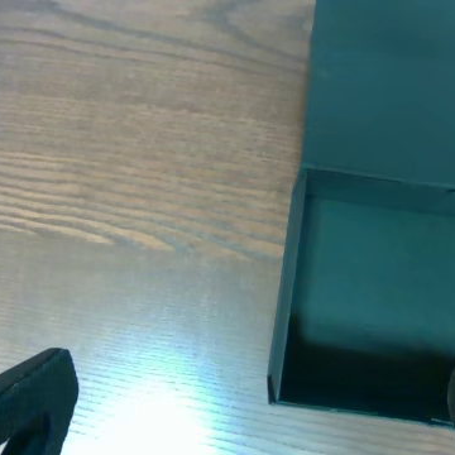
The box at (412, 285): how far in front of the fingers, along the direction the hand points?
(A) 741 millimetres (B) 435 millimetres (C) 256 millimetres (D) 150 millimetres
C
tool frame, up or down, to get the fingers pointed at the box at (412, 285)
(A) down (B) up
A
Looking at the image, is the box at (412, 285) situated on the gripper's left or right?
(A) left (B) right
B
